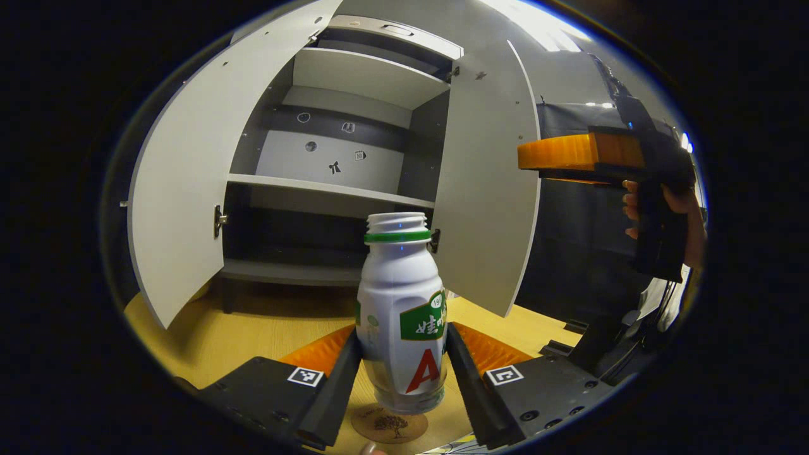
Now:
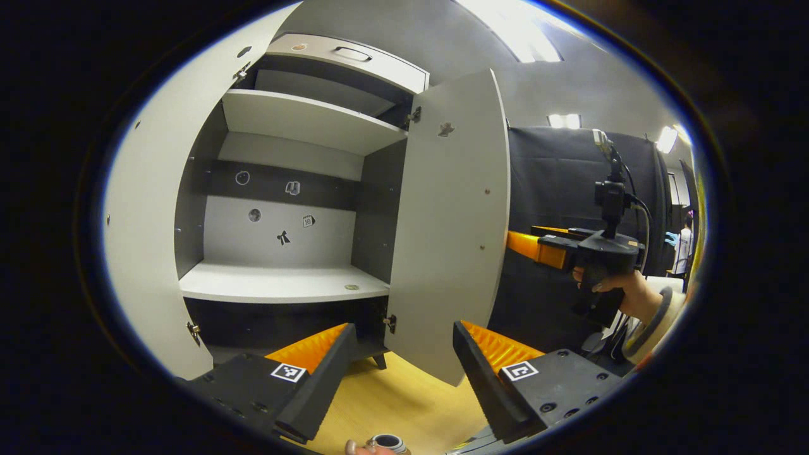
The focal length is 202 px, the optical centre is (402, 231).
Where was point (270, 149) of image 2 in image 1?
[329, 98]
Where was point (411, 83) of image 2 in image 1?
[449, 52]
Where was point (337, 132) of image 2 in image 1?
[390, 84]
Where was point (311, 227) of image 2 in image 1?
[362, 160]
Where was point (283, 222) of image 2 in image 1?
[336, 154]
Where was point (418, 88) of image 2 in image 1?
[455, 56]
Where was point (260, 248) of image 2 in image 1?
[311, 174]
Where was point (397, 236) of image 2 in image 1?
[444, 155]
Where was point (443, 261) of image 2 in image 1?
[485, 161]
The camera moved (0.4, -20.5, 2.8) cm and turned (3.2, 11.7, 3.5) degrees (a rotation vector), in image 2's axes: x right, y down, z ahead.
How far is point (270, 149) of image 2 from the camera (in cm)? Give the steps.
In image 1: (329, 98)
Lens distortion: too large to triangulate
Estimated depth: about 47.1 cm
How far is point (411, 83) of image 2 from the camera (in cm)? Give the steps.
In image 1: (449, 52)
Lens distortion: too large to triangulate
Estimated depth: about 43.7 cm
